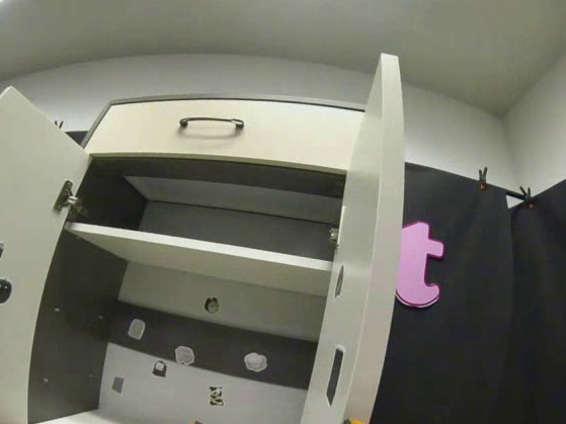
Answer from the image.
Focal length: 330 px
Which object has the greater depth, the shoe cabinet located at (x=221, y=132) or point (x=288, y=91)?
Point (x=288, y=91) is the more distant one.
